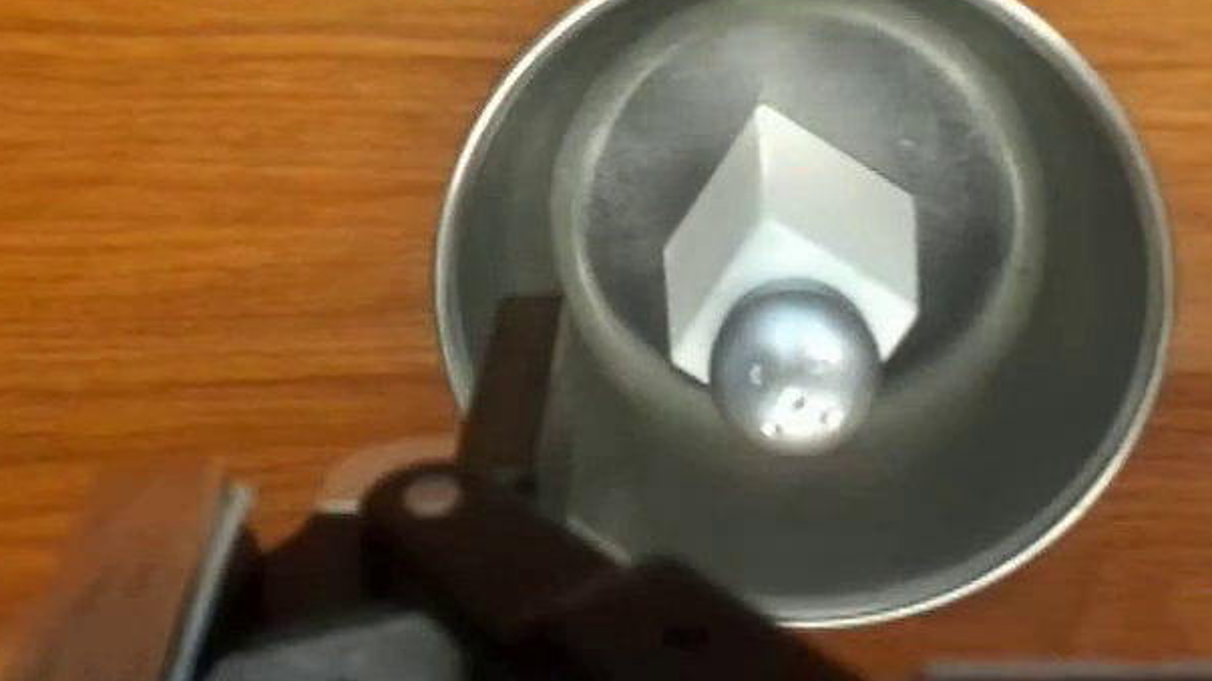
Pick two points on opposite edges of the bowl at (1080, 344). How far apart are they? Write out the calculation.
Actual size ≈ 11.8 cm
Opposite edges: (478, 118), (1144, 420)
Apparent size = √((1144 − 478)² + (420 − 118)²) = 731 px
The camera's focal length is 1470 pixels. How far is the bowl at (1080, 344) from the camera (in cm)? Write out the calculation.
Distance from the camera = focal length × actual size / apparent size = 1470 × 11.8 / 731 = 23.7 cm
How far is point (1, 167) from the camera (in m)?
0.298
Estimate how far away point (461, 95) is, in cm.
28.7
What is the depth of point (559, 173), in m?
0.267
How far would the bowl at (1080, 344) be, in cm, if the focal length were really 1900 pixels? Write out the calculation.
Distance from the camera = focal length × actual size / apparent size = 1900 × 11.8 / 731 = 30.7 cm
